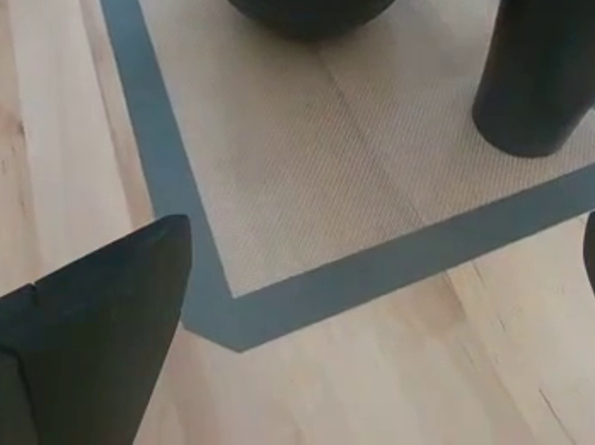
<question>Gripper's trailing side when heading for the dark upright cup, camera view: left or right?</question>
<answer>left</answer>
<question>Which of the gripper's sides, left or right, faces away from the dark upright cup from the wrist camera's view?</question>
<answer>left</answer>
